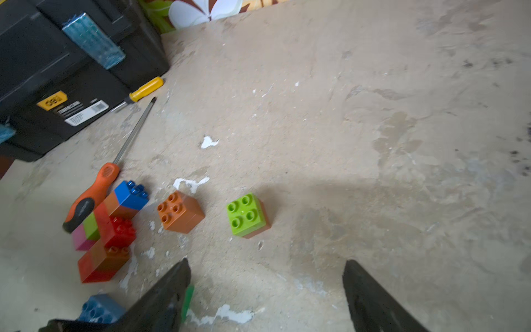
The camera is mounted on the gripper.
<question>Is the gap between the fingertips and the orange brick at (179, 211) smaller than 0.1 metres? (Y/N)</question>
<answer>N.</answer>
